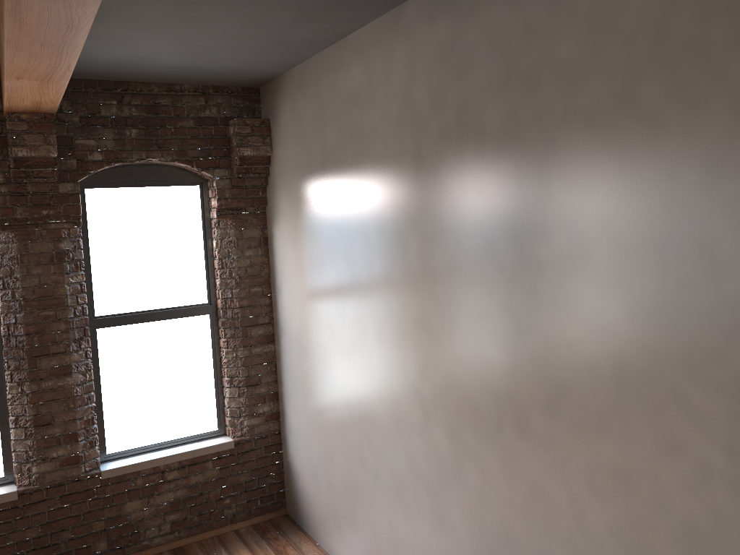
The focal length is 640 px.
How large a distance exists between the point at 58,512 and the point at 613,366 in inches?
153

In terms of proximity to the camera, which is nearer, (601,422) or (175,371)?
(601,422)

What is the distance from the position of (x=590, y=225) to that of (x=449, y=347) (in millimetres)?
1045

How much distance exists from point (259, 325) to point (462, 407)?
2.42m

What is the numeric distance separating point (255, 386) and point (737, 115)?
403cm

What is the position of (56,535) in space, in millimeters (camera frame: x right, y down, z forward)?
(-2118, 1942, 4328)

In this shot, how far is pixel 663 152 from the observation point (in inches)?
78.9

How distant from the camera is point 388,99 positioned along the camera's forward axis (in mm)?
3364

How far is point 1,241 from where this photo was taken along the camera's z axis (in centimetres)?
419

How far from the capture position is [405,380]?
3434 mm

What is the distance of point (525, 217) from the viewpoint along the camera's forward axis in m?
2.55

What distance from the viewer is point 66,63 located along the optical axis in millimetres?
2918

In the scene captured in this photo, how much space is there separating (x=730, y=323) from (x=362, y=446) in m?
2.54

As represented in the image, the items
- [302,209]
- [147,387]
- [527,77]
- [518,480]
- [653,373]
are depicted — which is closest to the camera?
[653,373]

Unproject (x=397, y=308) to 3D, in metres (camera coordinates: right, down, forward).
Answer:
(0.15, 0.32, 3.45)

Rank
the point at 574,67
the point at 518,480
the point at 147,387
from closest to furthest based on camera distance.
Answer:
the point at 574,67 → the point at 518,480 → the point at 147,387

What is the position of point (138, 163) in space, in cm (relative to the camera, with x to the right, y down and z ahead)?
(-170, -62, 470)

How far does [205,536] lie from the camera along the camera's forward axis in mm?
4816

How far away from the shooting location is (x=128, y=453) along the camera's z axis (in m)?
4.70

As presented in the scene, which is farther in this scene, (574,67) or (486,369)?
(486,369)

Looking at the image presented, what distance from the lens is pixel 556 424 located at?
2.49m

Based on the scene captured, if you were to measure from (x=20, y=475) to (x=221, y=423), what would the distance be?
1401 mm

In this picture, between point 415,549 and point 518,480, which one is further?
point 415,549
